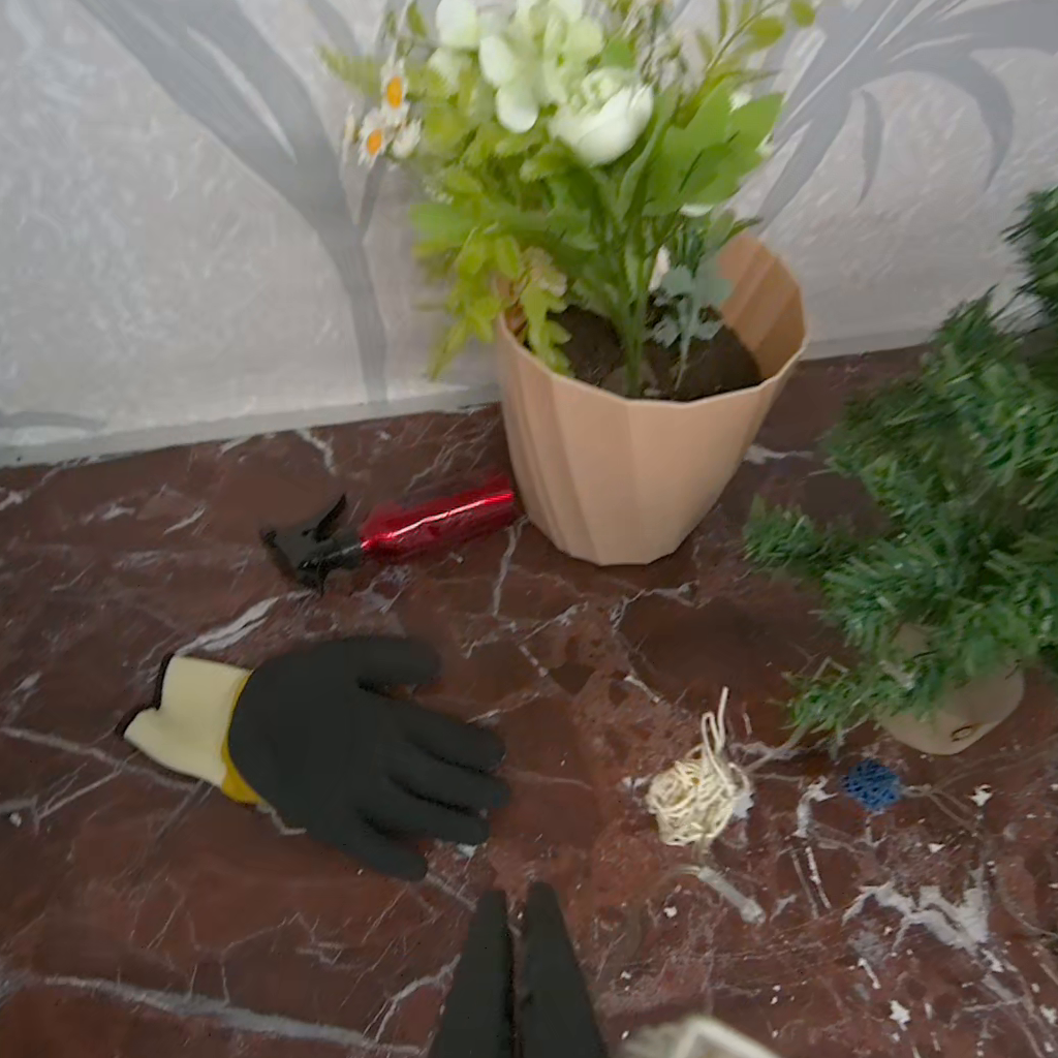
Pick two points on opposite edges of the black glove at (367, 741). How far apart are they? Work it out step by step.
Physical size ≈ 23.1 cm
Opposite edges: (191, 655), (501, 806)
Apparent size = √((501 − 191)² + (806 − 655)²) = 345 px
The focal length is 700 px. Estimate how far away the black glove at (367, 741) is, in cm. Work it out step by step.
Depth = focal length × physical size / apparent size = 700 × 23.1 / 345 = 46.9 cm
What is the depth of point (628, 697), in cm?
48.0
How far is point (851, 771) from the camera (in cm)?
45.4
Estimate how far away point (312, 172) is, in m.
0.506
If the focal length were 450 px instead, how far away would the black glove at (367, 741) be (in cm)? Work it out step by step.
Depth = focal length × physical size / apparent size = 450 × 23.1 / 345 = 30.1 cm
